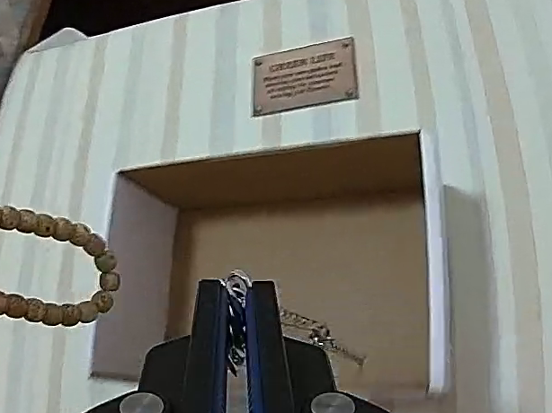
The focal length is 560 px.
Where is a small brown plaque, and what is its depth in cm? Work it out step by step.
Location: (300, 77)
Opposite edges: (253, 85), (355, 67)
Size in the image = sqrt((355 - 253)^2 + (85 - 67)^2) = 104 px
True size: about 7.3 cm
Depth = focal length * true size / size in the image = 560 * 7.3 / 104 = 39.3 cm
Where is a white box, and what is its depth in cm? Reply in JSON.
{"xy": [340, 224], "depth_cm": 31.8}
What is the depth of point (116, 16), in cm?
121.4
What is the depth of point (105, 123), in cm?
43.9
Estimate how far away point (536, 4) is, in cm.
31.7
